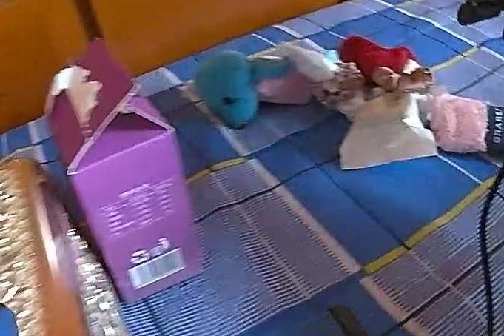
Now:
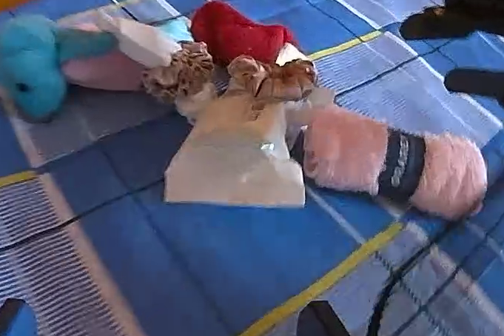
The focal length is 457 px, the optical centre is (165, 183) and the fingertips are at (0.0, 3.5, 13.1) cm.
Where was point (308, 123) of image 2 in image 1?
[432, 108]
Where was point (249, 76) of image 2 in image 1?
[388, 77]
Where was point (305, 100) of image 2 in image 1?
[427, 93]
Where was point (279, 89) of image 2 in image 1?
[409, 84]
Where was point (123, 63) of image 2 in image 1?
[299, 80]
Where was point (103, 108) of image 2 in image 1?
[284, 117]
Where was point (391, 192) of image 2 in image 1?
[495, 148]
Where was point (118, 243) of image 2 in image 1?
[313, 195]
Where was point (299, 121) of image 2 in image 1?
[425, 108]
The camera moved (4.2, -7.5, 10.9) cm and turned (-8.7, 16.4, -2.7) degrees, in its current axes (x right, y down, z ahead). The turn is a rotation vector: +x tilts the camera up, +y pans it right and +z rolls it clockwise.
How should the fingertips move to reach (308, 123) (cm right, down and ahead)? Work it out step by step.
Same point in image 1: (432, 108)
Lens distortion: too large to triangulate
Depth ≈ 26.7 cm
Right of the camera ≈ 8.8 cm
Down from the camera ≈ -3.6 cm
Offset = (right, down, depth) - fingertips = (8.8, -3.6, 26.7) - (0.0, 3.5, 13.1) = (8.8, -7.1, 13.6) cm
Between the fingers? no
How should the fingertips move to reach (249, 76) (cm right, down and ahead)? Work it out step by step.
Same point in image 1: (388, 77)
Lens distortion: too large to triangulate
Depth ≈ 26.5 cm
Right of the camera ≈ 5.1 cm
Down from the camera ≈ -6.4 cm
Offset = (right, down, depth) - fingertips = (5.1, -6.4, 26.5) - (0.0, 3.5, 13.1) = (5.1, -9.9, 13.4) cm
Between the fingers? no
